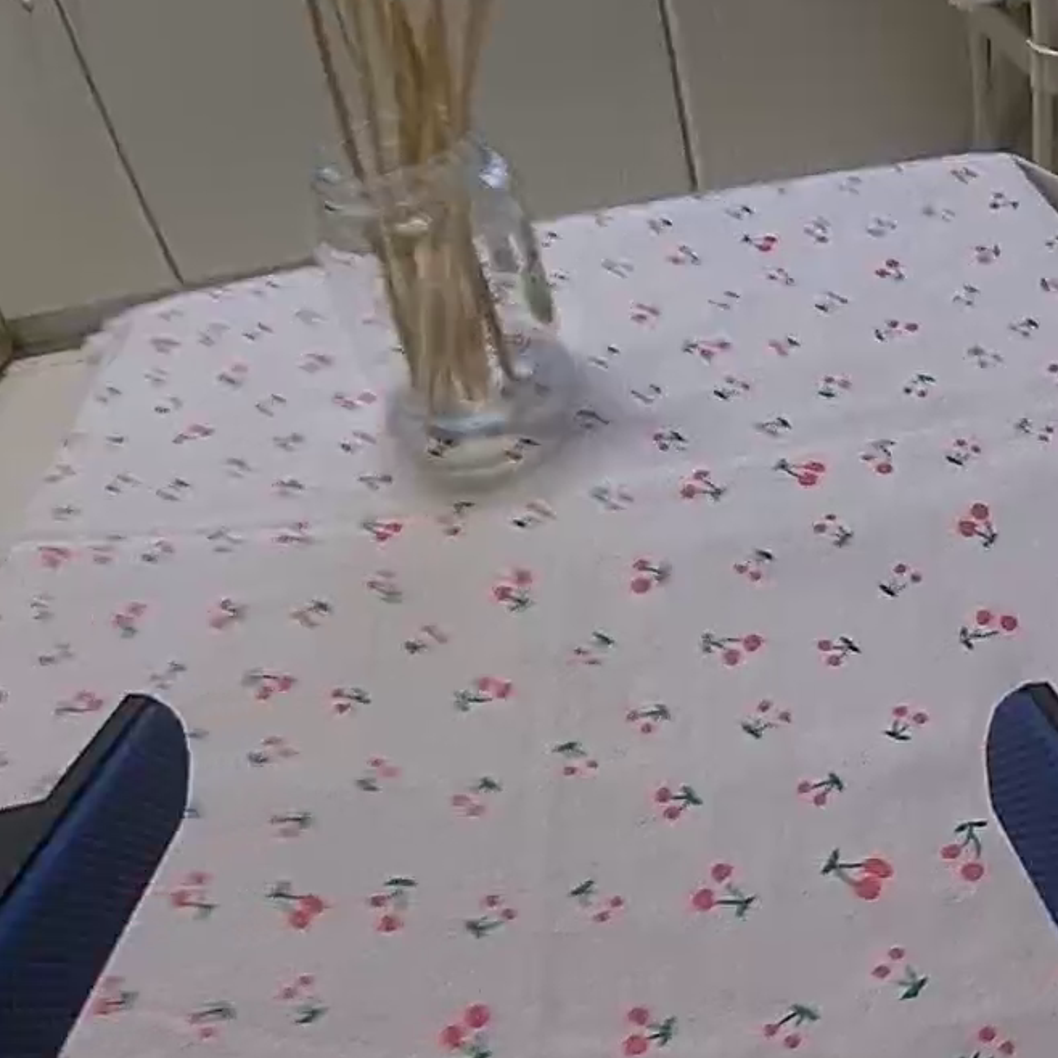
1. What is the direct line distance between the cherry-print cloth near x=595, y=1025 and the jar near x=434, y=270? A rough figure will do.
My estimate is 26 cm.
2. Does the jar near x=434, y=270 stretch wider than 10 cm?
Nope.
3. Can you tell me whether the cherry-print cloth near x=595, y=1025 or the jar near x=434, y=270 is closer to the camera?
the cherry-print cloth
